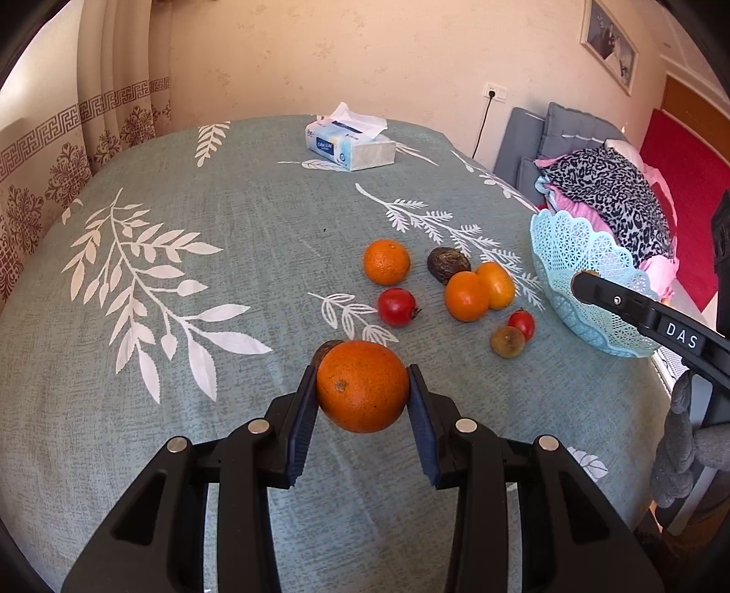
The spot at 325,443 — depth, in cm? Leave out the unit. 14.5
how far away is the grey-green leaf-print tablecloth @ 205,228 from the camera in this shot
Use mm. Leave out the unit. 255
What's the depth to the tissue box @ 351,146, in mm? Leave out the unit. 343
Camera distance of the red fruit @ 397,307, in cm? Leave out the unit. 19.9
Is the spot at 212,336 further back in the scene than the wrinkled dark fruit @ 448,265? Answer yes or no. No.
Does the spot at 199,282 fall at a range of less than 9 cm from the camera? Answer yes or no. No.
